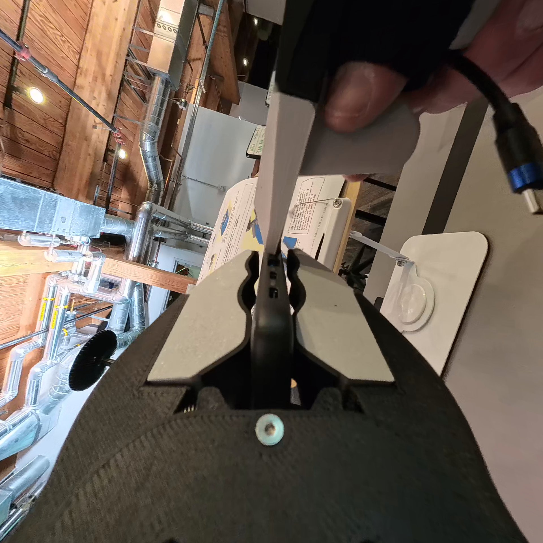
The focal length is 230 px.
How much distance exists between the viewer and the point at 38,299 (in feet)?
8.849

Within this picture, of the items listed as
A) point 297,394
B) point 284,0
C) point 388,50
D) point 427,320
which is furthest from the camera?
point 284,0

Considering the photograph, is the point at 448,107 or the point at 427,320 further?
the point at 427,320

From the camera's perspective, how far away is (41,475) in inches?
107.72

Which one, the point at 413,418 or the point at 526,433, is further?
the point at 526,433

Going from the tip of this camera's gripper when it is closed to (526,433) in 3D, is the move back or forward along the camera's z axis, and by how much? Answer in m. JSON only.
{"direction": "forward", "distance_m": 0.049}

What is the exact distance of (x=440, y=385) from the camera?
0.200 feet

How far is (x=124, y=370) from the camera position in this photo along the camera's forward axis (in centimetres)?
6.4

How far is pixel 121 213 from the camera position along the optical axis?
356.1 cm

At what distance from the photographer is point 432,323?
12.22 inches

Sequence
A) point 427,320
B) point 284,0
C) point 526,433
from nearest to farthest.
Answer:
1. point 526,433
2. point 427,320
3. point 284,0

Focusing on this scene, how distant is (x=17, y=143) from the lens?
2138mm

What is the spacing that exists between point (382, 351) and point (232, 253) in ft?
1.287

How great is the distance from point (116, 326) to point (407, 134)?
156.75 inches

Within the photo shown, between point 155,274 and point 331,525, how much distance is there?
293.9 centimetres

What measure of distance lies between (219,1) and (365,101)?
5917 mm

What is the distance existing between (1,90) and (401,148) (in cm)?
331.8

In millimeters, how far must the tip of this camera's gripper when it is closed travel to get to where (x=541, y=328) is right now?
252

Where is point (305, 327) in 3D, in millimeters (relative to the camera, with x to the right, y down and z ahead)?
(12, 19, 78)

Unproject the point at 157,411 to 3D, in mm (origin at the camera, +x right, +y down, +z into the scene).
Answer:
(-28, 34, 56)

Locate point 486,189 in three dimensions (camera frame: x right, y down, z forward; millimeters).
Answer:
(275, -105, 291)

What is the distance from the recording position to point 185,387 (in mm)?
61

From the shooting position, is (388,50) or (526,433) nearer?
(388,50)

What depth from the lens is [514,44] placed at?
76mm

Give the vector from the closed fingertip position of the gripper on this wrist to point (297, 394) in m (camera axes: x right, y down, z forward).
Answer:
(0.049, 0.251, 0.301)

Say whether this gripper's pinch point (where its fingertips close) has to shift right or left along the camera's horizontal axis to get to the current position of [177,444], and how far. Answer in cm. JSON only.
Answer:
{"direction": "left", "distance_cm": 2.0}

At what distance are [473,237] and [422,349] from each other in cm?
16.1
